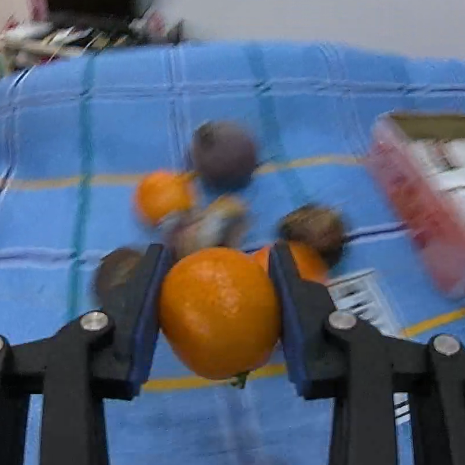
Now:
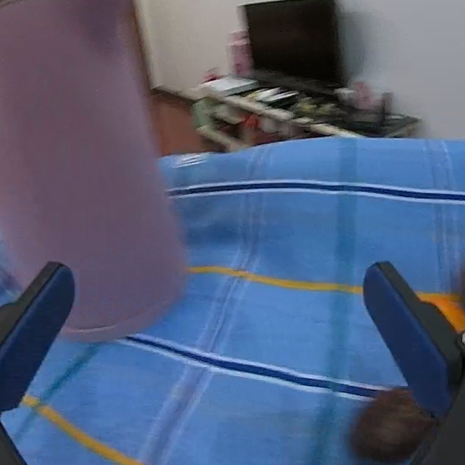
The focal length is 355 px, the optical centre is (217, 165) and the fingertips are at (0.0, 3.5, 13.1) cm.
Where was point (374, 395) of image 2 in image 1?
[109, 255]
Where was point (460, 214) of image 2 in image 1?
[193, 105]
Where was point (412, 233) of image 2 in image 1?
[148, 127]
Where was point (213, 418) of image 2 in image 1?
out of view
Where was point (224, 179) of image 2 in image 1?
out of view
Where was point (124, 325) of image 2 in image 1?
out of view
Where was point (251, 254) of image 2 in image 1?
[11, 165]
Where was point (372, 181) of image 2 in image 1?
[108, 87]
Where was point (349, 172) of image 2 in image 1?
[89, 83]
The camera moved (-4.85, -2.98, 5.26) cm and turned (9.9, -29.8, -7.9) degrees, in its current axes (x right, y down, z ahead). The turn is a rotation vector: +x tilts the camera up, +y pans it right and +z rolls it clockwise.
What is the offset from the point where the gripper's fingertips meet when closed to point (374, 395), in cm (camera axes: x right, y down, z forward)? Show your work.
In image 1: (109, 255)
Lens distortion: too large to triangulate
Estimated depth ≈ 14.5 cm
Right of the camera ≈ 8.3 cm
Down from the camera ≈ 12.2 cm
From the fingertips = (right, down, depth) - fingertips = (8.3, 12.2, 14.5) - (0.0, 3.5, 13.1) = (8.3, 8.7, 1.4) cm
Between the fingers? no
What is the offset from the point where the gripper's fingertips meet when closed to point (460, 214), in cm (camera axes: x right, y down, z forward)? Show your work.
In image 1: (193, 105)
Lens distortion: too large to triangulate
Estimated depth ≈ 22.3 cm
Right of the camera ≈ 18.6 cm
Down from the camera ≈ 3.8 cm
From the fingertips = (right, down, depth) - fingertips = (18.6, 3.8, 22.3) - (0.0, 3.5, 13.1) = (18.6, 0.3, 9.2) cm
Between the fingers? no
